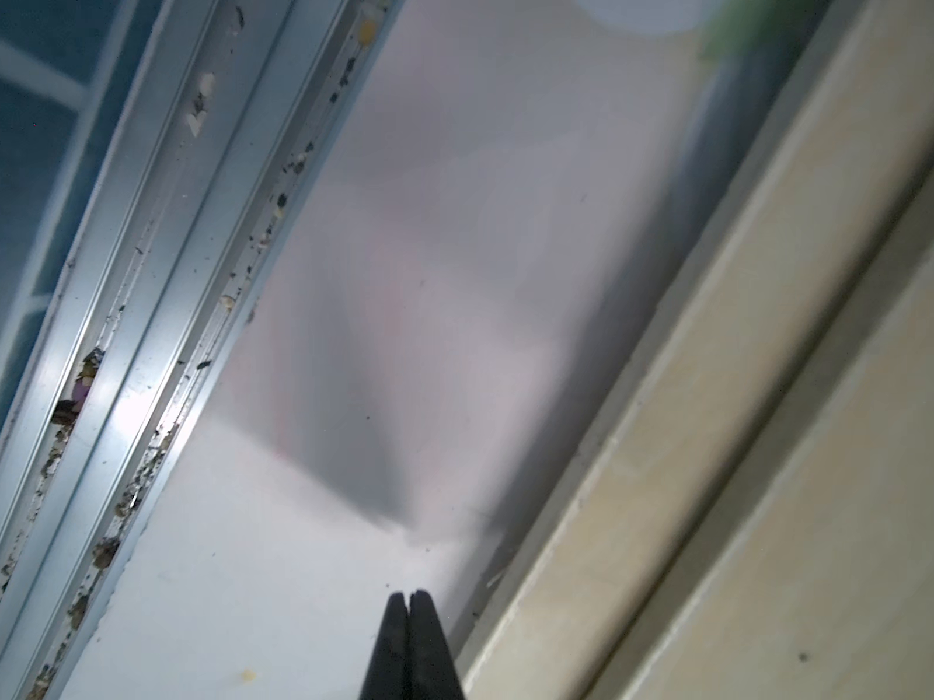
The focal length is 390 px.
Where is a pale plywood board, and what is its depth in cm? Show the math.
Location: (722, 329)
Edges: (659, 312), (780, 382)
Size in the image = √((780 - 659)² + (382 - 312)²) = 140 px
True size ≈ 3.0 cm
Distance = focal length × true size / size in the image = 390 × 3.0 / 140 = 8.4 cm
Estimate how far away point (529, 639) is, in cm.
10.9
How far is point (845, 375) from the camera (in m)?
0.081
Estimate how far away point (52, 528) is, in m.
0.141
